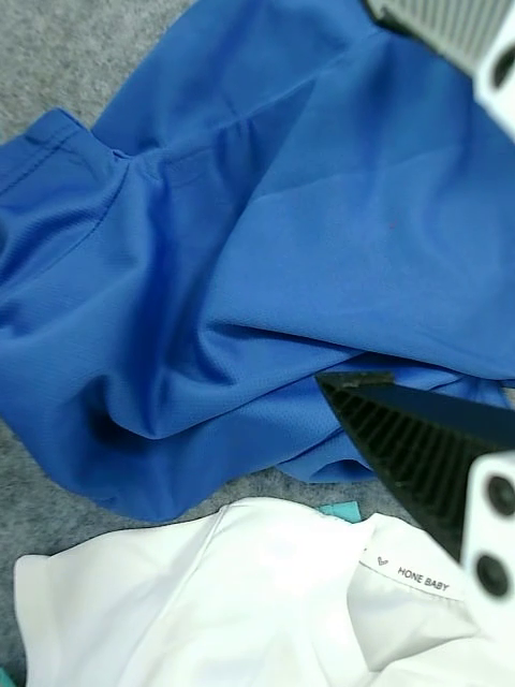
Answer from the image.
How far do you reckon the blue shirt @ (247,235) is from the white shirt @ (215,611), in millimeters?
163
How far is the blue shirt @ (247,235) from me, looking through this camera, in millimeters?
223
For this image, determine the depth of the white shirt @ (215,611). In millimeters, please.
203
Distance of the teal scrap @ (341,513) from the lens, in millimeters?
231
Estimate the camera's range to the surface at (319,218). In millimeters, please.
229
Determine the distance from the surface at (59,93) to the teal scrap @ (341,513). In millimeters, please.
221
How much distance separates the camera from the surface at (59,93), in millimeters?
202
